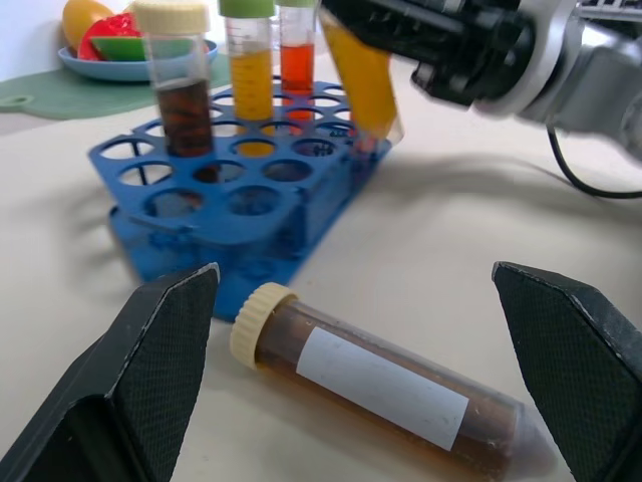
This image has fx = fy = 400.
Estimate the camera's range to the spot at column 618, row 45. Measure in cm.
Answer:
21.7 cm from the camera.
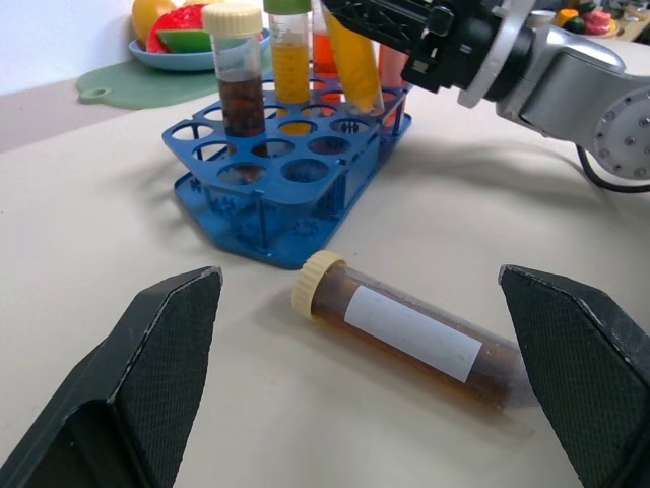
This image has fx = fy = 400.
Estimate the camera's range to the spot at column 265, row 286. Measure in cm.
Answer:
22.1 cm from the camera.
